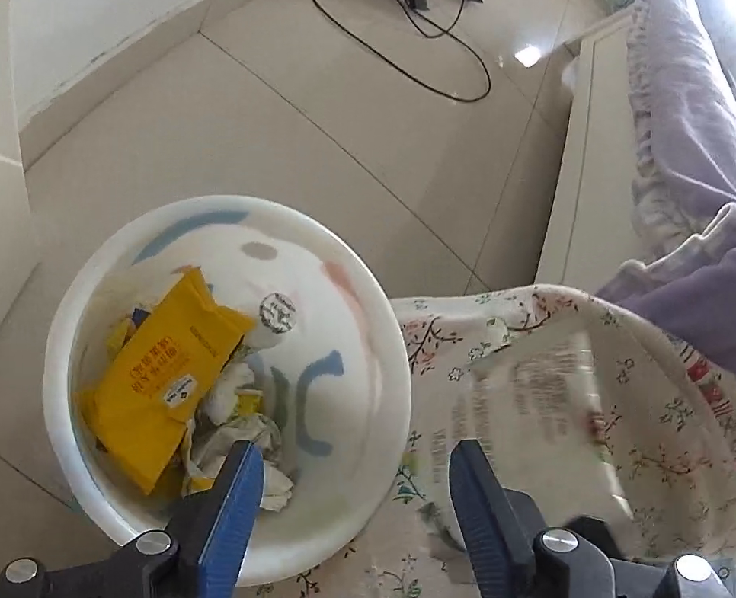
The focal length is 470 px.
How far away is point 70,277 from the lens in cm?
43.9

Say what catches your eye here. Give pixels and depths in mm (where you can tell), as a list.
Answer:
- yellow packet [160, 383]: 257 mm
- tiled floor [297, 124]: 662 mm
- looped cable [418, 79]
- white trash bin [68, 429]: 157 mm

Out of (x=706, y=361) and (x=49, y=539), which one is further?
(x=49, y=539)

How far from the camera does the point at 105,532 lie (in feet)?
0.515

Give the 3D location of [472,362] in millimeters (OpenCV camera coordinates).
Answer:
(64, 38, 279)

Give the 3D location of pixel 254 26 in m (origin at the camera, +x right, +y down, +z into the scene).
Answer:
(-0.182, -0.452, 0.660)

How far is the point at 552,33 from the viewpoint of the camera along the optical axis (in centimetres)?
137.6

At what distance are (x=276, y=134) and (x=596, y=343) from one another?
512mm

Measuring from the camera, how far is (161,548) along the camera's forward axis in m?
0.068

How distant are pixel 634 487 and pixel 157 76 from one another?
750mm

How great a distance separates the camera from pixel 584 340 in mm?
330

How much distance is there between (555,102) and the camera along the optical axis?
1188mm

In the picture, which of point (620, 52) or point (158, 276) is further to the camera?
point (620, 52)

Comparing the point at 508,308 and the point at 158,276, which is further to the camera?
the point at 508,308

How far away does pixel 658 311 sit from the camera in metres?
0.336

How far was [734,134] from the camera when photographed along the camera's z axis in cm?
53.8

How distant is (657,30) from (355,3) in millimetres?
715

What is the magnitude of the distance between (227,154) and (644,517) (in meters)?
0.656
